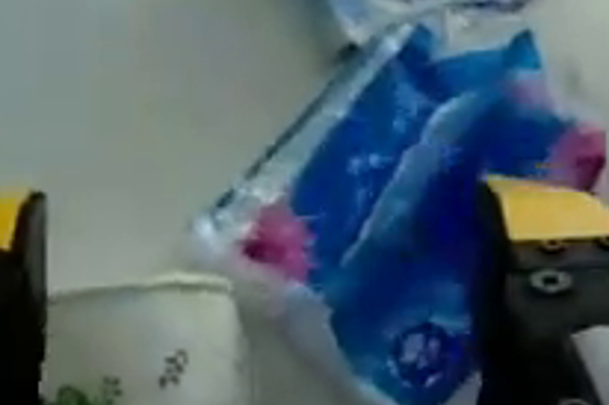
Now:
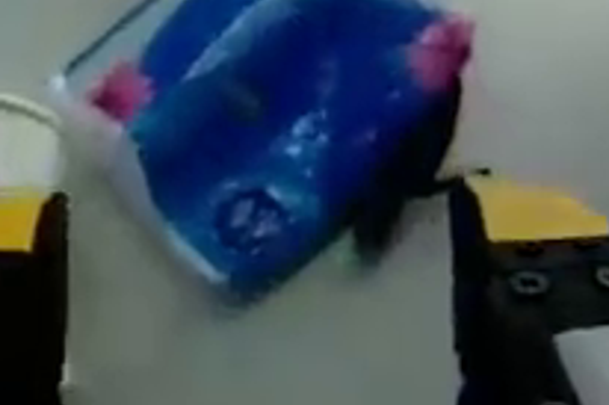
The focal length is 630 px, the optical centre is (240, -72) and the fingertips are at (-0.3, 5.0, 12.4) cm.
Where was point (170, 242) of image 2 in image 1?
[354, 385]
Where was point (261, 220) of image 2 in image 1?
[431, 350]
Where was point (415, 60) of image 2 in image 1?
[556, 174]
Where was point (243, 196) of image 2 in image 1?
[414, 329]
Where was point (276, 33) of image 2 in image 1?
[438, 172]
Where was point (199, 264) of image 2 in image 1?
[383, 402]
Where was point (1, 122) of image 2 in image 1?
[184, 303]
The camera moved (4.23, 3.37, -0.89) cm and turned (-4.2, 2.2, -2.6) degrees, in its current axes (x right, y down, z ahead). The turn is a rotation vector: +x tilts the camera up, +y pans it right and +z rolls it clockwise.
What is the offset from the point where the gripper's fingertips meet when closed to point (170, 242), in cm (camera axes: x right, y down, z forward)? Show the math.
Match in image 1: (354, 385)
Lens distortion: too large to triangulate
Depth by eye ≈ 19.2 cm
Right of the camera ≈ -2.4 cm
Down from the camera ≈ 10.6 cm
From the fingertips = (right, down, depth) − fingertips = (-2.4, 10.6, 19.2) − (-0.3, 5.0, 12.4) = (-2.1, 5.6, 6.8) cm
Would the fingertips close on that exact spot? no
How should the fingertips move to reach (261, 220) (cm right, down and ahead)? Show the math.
Match in image 1: (431, 350)
Lens distortion: too large to triangulate
Depth by eye ≈ 17.9 cm
Right of the camera ≈ 0.6 cm
Down from the camera ≈ 9.0 cm
From the fingertips = (right, down, depth) − fingertips = (0.6, 9.0, 17.9) − (-0.3, 5.0, 12.4) = (0.9, 4.0, 5.5) cm
Would the fingertips close on that exact spot? no
